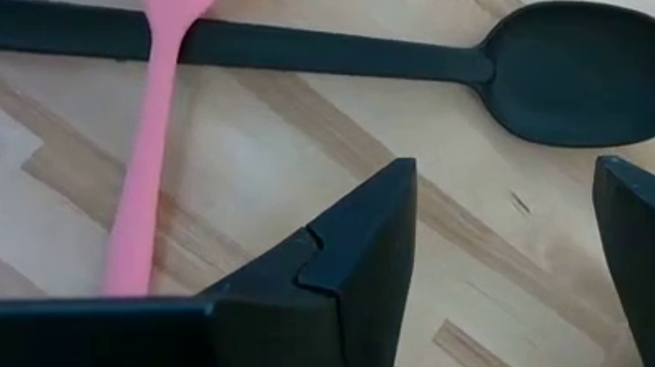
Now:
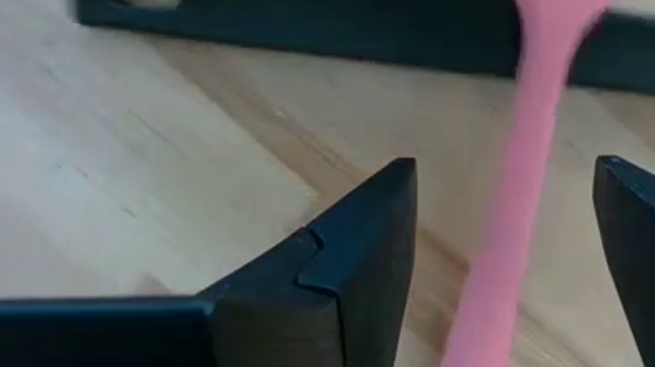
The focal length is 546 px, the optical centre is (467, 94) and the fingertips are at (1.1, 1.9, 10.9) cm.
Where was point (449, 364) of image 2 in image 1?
[115, 236]
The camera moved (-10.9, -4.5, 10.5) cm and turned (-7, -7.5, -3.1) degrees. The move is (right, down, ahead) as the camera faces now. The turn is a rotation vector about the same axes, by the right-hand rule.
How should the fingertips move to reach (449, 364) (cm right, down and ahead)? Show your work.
Match in image 1: (115, 236)
Lens distortion: small
With the camera's turn undone = (115, 236) rotated by (7, 7.5, 3.1) degrees = (210, 144)
Disparity in x = 210 - 449 = -239 px
Pixels from centre = 210 - 467 = -257 px
Depth = (focal length * move right - pixels from centre * move ahead) / disparity = (546 * (-10.9) - (-257) * 10.5) / (-239) = (-5951.4 - (-2698.5)) / (-239) = -3252.9 / (-239) = 13.6 cm
Right of the camera = (x - centre x) * depth / focal length = (449 - 467) * 13.6 / 546 = -0.4 cm
Down from the camera = (y - centre y) * depth / focal length = (364 - 94) * 13.6 / 546 = 6.7 cm
From the fingertips = (right, down, depth) - fingertips = (-0.4, 6.7, 13.6) - (1.1, 1.9, 10.9) = (-1.5, 4.8, 2.7) cm
Between the fingers? no
